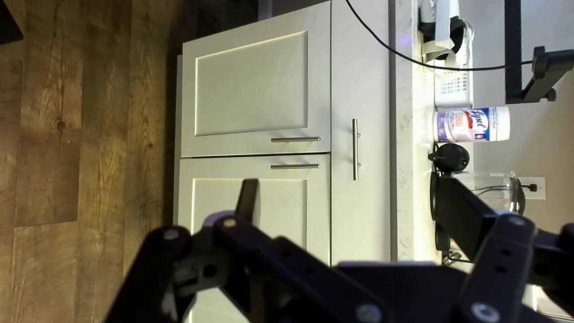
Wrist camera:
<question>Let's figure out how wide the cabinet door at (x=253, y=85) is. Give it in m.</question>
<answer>about 0.414 metres</answer>
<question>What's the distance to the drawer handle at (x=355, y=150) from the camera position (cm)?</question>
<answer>about 81.8 centimetres</answer>
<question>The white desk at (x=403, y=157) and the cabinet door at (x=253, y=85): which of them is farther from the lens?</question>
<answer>the cabinet door</answer>
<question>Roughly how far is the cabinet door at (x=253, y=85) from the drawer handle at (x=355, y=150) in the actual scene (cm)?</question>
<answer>about 41.7 centimetres</answer>
